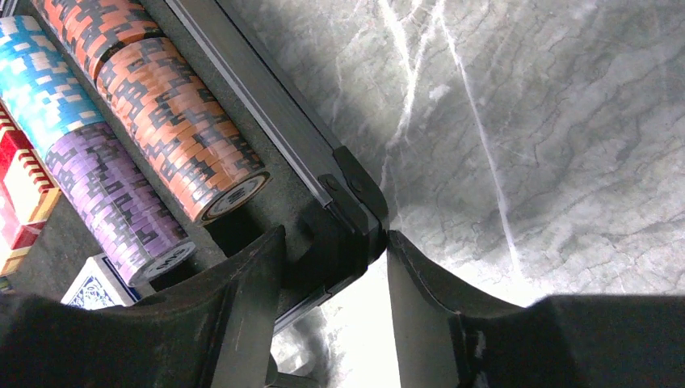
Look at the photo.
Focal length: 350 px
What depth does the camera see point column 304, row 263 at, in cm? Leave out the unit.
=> 13.6
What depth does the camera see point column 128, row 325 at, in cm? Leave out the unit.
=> 4.4
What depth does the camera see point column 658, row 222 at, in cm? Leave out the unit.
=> 13.2
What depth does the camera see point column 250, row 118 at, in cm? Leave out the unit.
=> 13.4
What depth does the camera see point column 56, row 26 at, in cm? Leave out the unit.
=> 13.8
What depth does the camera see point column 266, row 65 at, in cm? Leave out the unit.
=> 15.6
